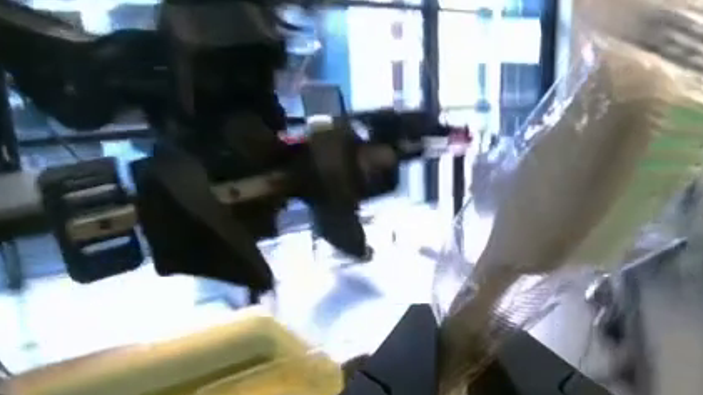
Input: Please report the distance between the lens and point (107, 269). Answer in millimeters.
Output: around 264 mm
Input: From the camera's point of view, is point (174, 175) or point (384, 4) farther away?
Output: point (384, 4)
Input: the camera and point (187, 42) less than 600 mm apart? (yes/no)
Output: yes
Input: Please compute the straight-line distance between point (72, 232) and point (174, 175). Answer in millimeters.
Output: around 53 mm
Input: Distance of point (353, 12) from the lens in millimeters?
Output: around 3892 mm
Input: Is point (326, 357) nearer than 730 mm to the camera or not? (yes/no)
Output: yes
